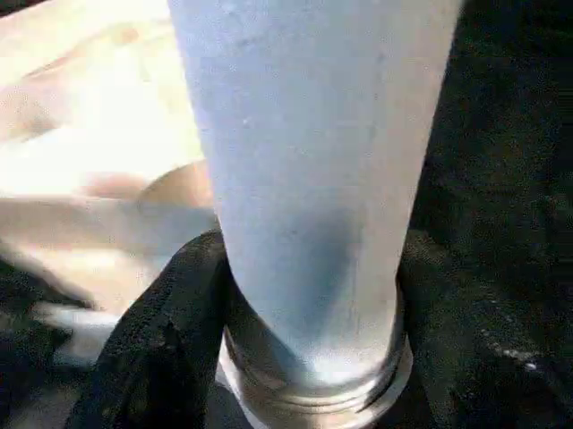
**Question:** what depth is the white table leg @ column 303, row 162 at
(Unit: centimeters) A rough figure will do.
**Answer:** 5cm.

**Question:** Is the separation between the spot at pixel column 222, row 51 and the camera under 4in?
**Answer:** Yes.

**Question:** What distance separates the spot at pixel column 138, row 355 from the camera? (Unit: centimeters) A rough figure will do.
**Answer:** 6cm.

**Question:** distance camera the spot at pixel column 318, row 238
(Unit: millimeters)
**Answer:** 60mm.

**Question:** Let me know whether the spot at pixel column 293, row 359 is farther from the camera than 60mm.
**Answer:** Yes.

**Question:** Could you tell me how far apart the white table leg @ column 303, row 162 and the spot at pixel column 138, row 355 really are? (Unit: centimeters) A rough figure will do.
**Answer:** 4cm.

